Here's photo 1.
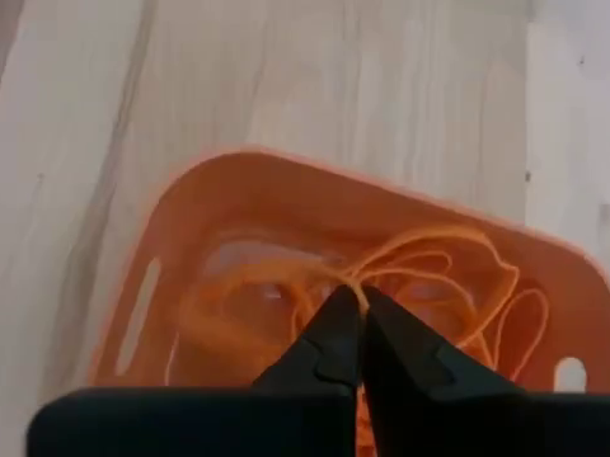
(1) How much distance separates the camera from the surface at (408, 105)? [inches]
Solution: 7.8 inches
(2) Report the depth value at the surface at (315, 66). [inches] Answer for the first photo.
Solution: 7.5 inches
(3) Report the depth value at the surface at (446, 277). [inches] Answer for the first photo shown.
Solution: 5.9 inches
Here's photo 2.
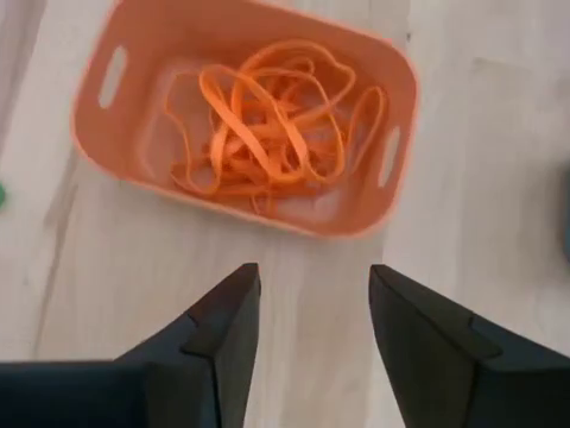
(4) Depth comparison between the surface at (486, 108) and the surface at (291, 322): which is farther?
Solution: The surface at (486, 108)
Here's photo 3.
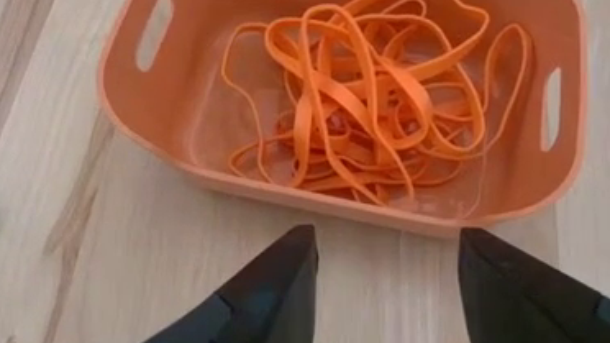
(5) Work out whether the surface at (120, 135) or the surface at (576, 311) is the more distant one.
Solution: The surface at (120, 135)
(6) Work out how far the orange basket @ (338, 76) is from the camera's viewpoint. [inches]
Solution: 8.3 inches
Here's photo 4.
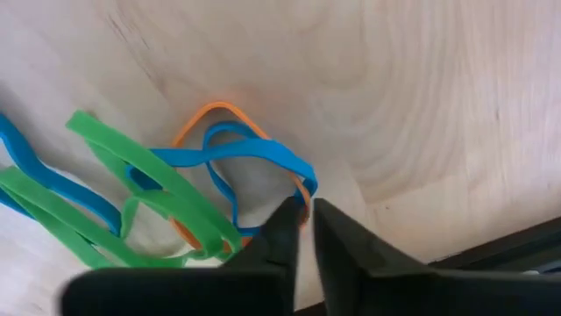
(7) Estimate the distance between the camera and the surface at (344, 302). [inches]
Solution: 2.8 inches
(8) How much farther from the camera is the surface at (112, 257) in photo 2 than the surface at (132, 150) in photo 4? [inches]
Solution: 5.2 inches
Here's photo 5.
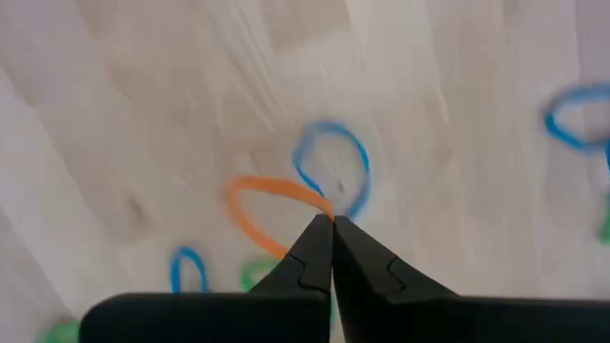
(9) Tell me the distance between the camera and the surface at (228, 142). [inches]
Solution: 7.6 inches
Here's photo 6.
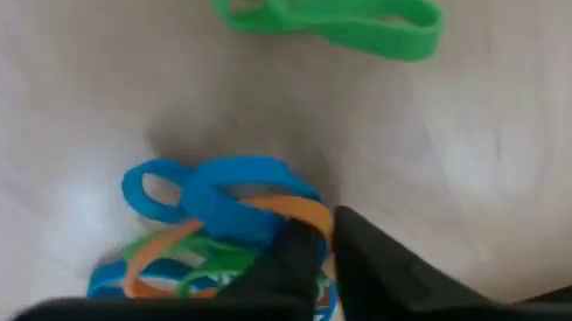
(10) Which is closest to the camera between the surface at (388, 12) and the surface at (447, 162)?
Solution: The surface at (388, 12)
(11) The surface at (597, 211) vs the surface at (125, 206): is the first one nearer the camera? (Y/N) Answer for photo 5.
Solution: N
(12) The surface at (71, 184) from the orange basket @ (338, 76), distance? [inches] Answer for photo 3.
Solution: 4.6 inches
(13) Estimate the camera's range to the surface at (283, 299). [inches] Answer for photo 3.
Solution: 2.9 inches
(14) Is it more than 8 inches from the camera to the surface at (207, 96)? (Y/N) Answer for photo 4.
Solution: N
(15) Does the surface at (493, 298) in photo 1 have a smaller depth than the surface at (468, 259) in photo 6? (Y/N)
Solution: N
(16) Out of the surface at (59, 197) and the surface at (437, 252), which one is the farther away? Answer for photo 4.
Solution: The surface at (437, 252)
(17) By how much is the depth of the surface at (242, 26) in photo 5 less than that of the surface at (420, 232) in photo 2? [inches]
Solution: 2.4 inches
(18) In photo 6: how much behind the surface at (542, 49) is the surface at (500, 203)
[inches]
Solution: 1.2 inches
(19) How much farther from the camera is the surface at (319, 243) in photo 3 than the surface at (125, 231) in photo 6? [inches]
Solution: 4.0 inches
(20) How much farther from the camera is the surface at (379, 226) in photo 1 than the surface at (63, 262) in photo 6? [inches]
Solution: 1.0 inches
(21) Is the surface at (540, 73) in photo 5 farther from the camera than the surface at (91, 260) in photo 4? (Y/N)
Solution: Y
